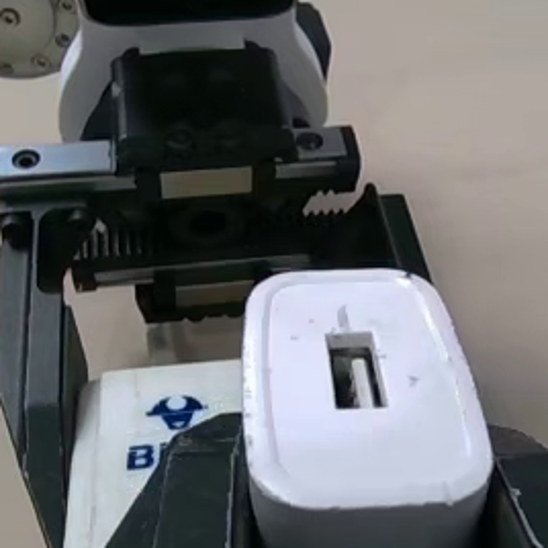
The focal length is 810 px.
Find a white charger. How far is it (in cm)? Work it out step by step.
Location: (364, 424)
Opposite edges: (258, 522), (481, 507)
Size in pixels = √((481 - 258)² + (522 - 507)²) = 224 px
Actual size ≈ 2.0 cm
Distance from the camera = focal length × actual size / size in pixels = 810 × 2.0 / 224 = 7.2 cm
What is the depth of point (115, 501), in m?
0.12
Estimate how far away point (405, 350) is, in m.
0.09
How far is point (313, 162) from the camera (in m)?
0.16
